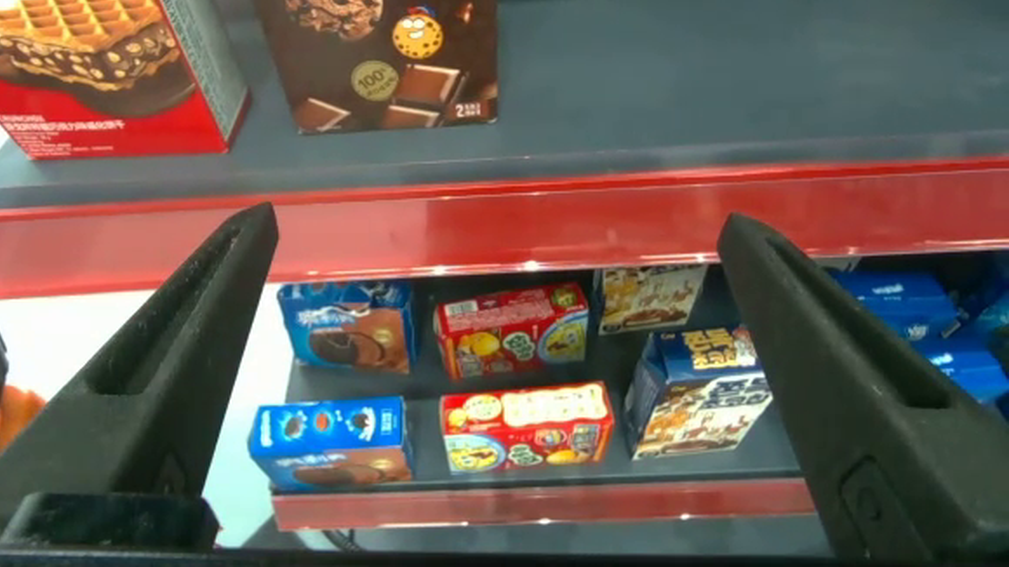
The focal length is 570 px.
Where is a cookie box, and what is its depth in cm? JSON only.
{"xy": [322, 444], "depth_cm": 45.2}
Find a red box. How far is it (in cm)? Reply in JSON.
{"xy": [524, 428], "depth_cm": 45.9}
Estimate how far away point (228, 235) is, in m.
0.11
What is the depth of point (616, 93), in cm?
24.7
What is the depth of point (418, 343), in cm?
58.0
